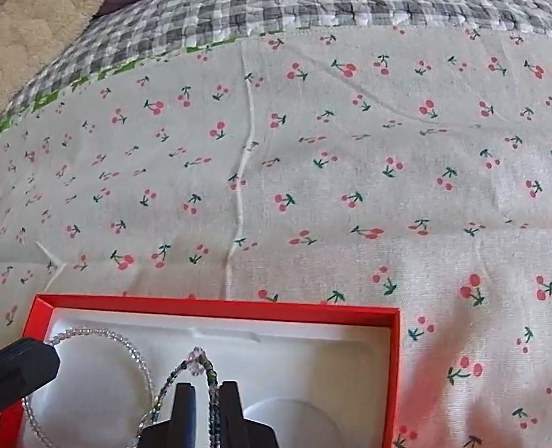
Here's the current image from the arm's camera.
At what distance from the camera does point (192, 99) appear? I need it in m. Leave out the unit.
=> 0.290
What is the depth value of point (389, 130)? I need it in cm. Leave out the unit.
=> 23.3
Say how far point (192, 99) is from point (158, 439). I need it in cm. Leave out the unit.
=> 26.6
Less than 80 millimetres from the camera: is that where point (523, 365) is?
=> no
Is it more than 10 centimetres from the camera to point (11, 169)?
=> yes
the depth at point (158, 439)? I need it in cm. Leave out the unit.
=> 7.9
